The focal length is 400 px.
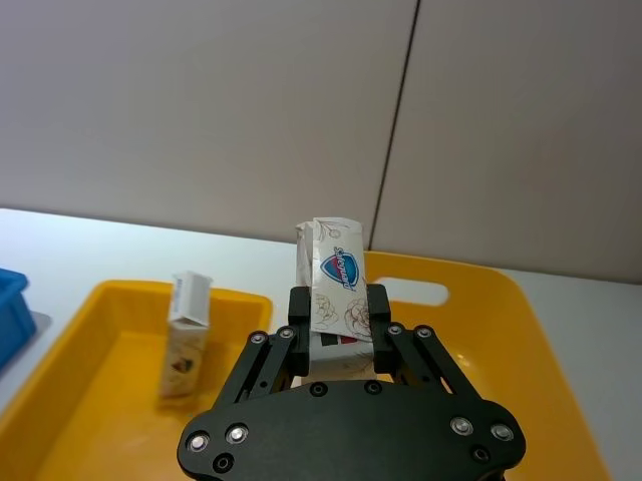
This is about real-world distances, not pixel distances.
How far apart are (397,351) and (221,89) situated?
395 mm

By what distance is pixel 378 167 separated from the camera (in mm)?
501

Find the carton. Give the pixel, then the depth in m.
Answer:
[332, 273], 0.158 m

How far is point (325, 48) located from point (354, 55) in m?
0.031

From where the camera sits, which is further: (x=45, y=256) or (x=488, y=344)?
(x=45, y=256)

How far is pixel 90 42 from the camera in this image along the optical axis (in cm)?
42.2

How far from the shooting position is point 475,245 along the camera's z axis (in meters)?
0.573

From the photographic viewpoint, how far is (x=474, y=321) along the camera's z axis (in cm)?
43.2

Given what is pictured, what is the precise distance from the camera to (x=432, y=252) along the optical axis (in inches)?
23.17

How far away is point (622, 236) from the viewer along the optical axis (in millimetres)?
529

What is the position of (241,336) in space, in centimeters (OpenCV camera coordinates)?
(-8.7, 10.3, 42.2)

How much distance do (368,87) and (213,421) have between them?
398 mm

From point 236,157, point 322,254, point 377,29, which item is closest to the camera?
point 322,254

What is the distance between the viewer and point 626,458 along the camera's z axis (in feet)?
1.225

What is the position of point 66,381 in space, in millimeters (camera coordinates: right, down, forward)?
(-220, 122, 335)

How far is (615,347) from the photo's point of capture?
1.592 feet

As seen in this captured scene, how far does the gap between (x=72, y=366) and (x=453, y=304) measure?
0.375 m

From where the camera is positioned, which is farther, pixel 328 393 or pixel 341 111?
pixel 341 111
